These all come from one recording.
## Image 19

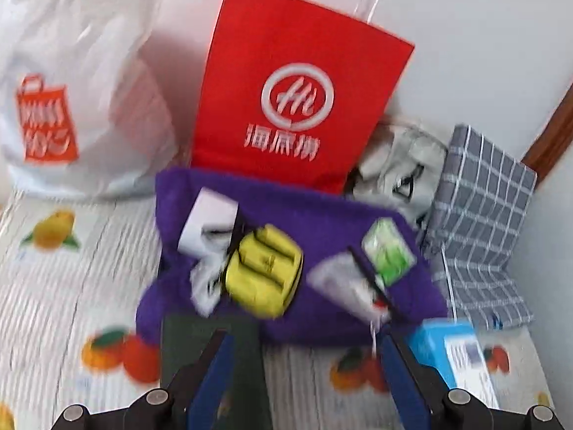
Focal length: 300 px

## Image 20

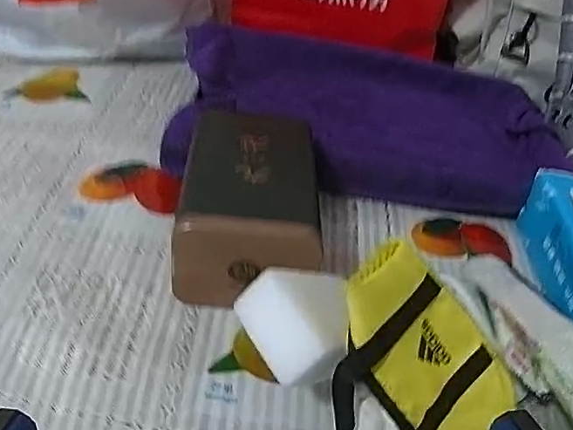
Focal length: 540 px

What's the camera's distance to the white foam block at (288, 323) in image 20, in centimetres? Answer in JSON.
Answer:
{"result_cm": 23.8}
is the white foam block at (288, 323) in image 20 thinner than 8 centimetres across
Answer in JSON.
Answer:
{"result": true}
